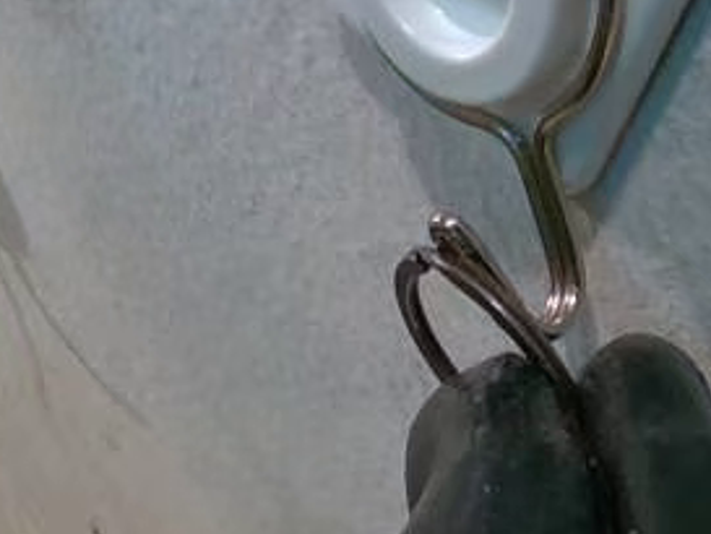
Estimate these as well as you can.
Relative to the camera, the surface at (358, 162) sits at a depth of 14.7 cm.
Relative to the camera, the surface at (212, 329) sits at a depth of 21.6 cm.
Relative to the camera, the surface at (615, 498) sits at a depth of 7.9 cm.
Relative to the camera, the surface at (6, 248) sits at a depth of 29.3 cm.
Relative to the camera, the surface at (535, 123) sits at a depth of 10.5 cm.
